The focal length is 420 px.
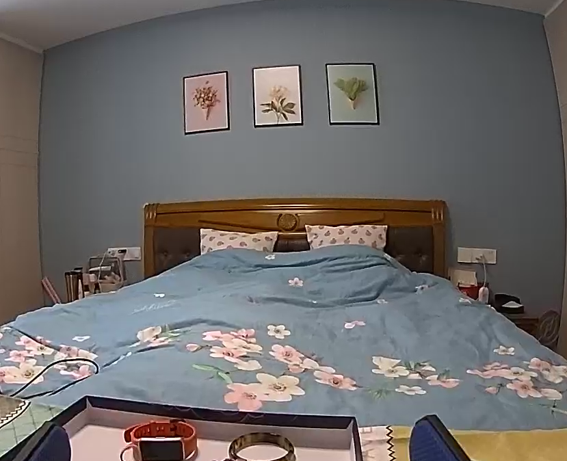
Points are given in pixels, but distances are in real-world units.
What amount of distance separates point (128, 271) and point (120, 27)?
5.951 feet

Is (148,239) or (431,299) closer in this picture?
(431,299)

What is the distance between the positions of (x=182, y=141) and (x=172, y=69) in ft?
1.742

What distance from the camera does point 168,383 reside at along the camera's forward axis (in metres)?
0.647

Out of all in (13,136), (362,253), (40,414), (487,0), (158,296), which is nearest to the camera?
(40,414)

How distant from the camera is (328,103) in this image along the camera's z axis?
8.108 feet

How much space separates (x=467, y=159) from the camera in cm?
235.3

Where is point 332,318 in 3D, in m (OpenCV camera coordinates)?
(0.157, 0.272, 1.297)

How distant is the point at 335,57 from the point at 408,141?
0.683 m

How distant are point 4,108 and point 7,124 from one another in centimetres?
12.1

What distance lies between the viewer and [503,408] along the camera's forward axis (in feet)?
2.009

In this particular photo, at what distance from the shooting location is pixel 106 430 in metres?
0.387

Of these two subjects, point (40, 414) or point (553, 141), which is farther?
point (553, 141)

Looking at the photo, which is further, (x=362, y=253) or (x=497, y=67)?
(x=497, y=67)

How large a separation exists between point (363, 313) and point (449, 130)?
5.062ft

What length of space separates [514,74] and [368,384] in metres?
2.429

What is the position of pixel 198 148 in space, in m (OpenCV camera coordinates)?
(-0.526, -0.527, 2.595)

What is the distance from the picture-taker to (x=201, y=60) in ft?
8.498

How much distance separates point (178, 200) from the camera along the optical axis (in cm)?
261.7

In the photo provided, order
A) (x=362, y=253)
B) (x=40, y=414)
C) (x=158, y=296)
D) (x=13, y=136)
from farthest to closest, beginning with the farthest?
(x=13, y=136) → (x=362, y=253) → (x=158, y=296) → (x=40, y=414)

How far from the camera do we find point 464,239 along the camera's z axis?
2364 mm

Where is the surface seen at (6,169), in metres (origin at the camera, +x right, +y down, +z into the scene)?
(-1.870, -0.508, 2.432)

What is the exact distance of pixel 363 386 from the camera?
2.439 ft
